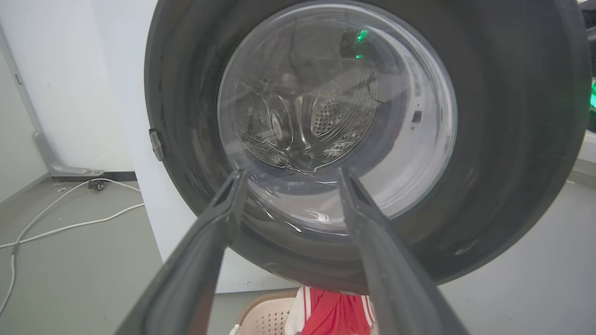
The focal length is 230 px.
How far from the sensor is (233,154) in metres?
0.412

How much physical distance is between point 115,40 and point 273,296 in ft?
1.617

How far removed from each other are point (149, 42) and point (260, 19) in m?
0.146

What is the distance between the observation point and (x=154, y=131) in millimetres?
326

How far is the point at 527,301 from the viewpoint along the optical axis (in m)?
0.599

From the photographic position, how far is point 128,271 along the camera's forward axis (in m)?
0.644

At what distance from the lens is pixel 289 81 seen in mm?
393

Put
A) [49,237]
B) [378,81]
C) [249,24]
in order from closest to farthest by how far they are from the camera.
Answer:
[249,24] < [378,81] < [49,237]

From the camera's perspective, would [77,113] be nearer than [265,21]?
No

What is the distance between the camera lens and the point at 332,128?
1.465 feet

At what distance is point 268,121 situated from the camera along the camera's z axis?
1.392 ft

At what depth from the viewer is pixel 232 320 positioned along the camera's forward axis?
535 mm

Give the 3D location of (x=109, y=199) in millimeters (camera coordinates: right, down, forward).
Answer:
(-769, 158, 926)

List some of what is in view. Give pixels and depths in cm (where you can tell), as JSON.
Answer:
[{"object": "white wall", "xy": [60, 83], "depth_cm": 81.3}, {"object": "white cable", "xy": [65, 228]}]

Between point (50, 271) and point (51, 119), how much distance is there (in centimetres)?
61.0

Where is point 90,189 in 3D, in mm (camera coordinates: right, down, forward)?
(-896, 125, 974)

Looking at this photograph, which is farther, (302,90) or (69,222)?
(69,222)

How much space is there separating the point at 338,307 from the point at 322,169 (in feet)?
0.869
